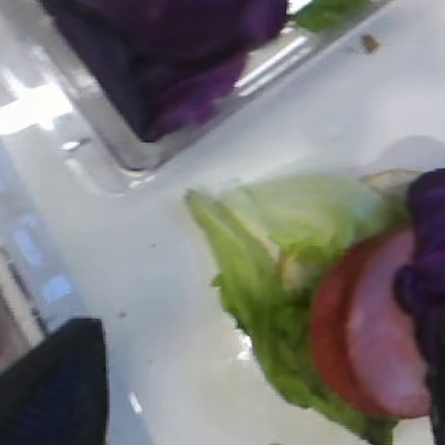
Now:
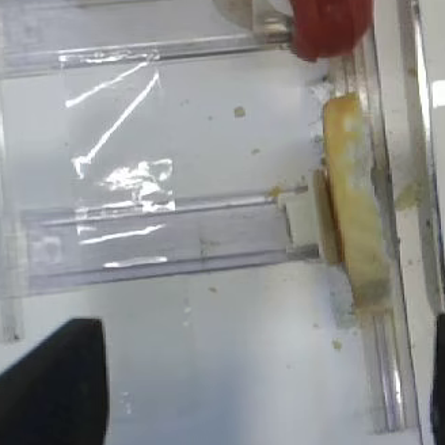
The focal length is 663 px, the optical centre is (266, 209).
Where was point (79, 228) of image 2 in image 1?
out of view
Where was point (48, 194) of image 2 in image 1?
out of view
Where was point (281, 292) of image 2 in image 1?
out of view
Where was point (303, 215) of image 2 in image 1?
out of view
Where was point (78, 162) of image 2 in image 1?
out of view
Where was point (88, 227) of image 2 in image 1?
out of view
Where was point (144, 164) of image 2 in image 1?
out of view
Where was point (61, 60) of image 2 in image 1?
out of view
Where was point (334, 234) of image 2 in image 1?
out of view
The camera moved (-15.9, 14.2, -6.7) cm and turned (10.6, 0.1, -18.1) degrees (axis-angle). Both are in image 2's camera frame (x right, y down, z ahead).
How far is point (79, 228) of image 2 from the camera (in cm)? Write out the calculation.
Match in image 1: out of view, so can't triangulate
Estimated depth: about 30.6 cm
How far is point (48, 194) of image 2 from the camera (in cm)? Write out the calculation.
Match in image 1: out of view, so can't triangulate
Estimated depth: about 30.5 cm
